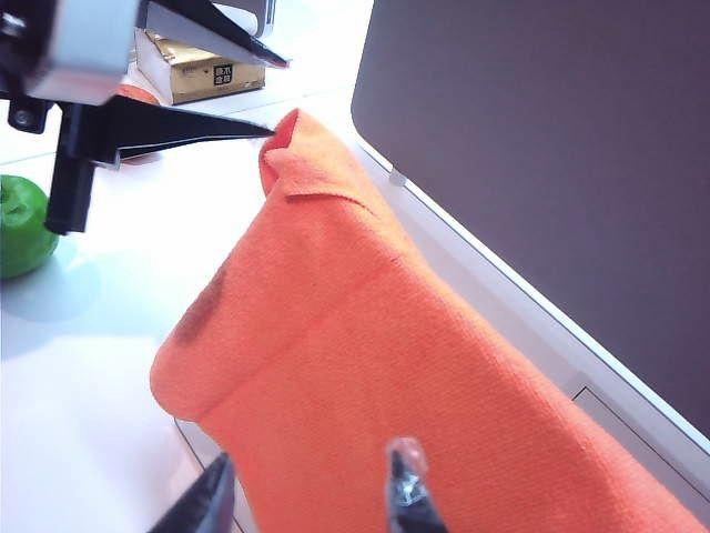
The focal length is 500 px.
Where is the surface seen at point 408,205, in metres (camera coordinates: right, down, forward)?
(0.057, -0.071, 0.610)

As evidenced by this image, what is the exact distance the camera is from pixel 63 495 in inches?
12.94

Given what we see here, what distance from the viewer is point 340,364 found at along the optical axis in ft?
0.838

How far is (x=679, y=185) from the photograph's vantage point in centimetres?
38.8

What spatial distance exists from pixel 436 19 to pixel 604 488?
44.4 cm

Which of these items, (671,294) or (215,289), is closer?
(215,289)

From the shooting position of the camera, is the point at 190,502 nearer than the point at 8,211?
Yes

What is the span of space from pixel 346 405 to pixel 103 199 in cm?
37.9

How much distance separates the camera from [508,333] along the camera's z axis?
1.671 feet

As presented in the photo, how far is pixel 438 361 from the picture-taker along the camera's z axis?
0.220 meters

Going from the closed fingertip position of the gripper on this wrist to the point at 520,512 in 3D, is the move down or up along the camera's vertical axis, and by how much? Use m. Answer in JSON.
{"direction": "down", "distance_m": 0.063}

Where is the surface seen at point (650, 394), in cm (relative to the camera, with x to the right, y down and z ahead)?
(27.9, 12.5, 48.9)

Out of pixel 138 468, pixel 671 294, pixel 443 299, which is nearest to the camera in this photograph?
pixel 443 299

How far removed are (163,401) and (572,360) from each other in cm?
38.2

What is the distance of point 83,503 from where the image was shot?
32.8cm

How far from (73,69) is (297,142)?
5.28 inches

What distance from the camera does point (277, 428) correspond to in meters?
0.292

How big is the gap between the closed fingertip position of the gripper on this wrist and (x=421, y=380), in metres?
0.137

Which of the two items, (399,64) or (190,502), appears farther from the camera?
(399,64)

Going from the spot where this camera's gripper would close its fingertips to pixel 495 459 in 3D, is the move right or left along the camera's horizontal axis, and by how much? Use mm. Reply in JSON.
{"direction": "right", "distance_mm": 64}

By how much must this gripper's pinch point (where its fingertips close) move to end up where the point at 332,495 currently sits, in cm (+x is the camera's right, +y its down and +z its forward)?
(-0.7, 8.8, 17.8)

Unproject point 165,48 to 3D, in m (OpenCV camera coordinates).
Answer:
(-0.235, -0.260, 0.610)

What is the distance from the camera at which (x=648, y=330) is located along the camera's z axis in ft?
1.483

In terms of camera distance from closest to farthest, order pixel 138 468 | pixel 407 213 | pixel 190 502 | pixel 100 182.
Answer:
pixel 190 502
pixel 138 468
pixel 100 182
pixel 407 213

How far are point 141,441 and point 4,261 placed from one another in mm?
179

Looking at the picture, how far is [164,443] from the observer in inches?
14.37

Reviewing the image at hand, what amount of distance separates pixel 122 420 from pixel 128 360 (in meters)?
0.050
